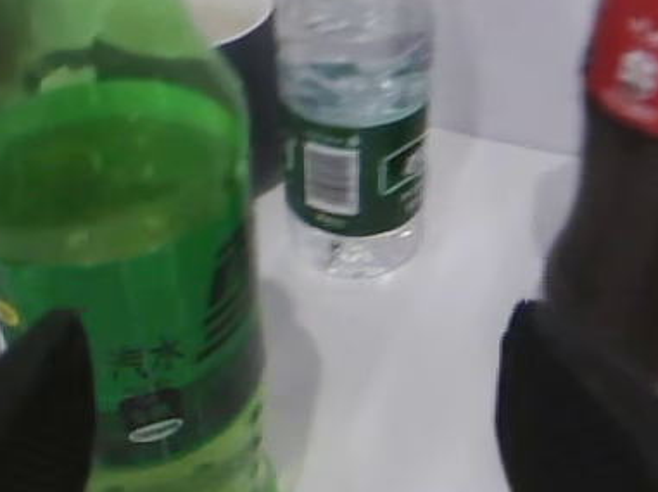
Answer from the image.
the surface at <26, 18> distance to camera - 13 cm.
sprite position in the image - <99, 249>
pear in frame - NO.
